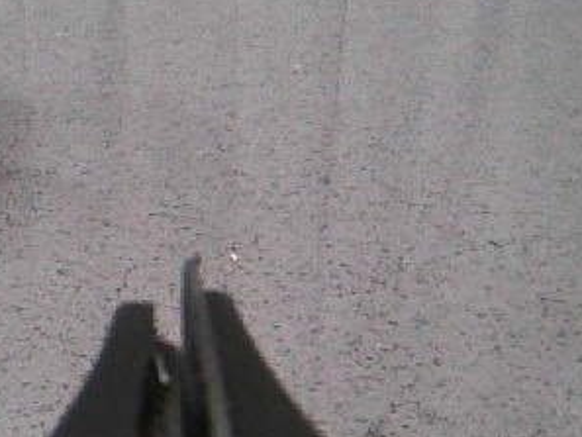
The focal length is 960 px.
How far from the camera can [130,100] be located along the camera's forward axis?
546 millimetres

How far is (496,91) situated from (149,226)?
245 mm

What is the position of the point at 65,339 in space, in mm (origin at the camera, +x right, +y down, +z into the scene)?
(-88, 48, 379)

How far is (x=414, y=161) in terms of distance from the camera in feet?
1.678

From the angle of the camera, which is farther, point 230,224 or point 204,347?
point 230,224

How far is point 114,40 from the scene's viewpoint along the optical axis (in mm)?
614

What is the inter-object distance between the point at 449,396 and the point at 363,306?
0.177ft

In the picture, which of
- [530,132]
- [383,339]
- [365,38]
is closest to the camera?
[383,339]

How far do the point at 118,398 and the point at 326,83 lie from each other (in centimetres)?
50.2

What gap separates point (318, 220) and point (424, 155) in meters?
0.087

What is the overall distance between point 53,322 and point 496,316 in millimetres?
179

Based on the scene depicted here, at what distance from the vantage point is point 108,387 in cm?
9.2

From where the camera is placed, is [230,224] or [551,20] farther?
[551,20]

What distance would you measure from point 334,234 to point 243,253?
45mm

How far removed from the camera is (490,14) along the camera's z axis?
2.237 feet

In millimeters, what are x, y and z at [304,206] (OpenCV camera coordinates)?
(6, -6, 469)

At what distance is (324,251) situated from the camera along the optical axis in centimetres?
44.1

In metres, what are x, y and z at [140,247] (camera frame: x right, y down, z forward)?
(-0.067, 0.014, 0.431)

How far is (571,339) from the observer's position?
406mm

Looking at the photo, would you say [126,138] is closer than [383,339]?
No

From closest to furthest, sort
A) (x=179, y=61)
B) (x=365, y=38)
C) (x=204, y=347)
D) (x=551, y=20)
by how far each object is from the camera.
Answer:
1. (x=204, y=347)
2. (x=179, y=61)
3. (x=365, y=38)
4. (x=551, y=20)

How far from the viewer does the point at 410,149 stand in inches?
20.50

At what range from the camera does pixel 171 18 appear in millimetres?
649
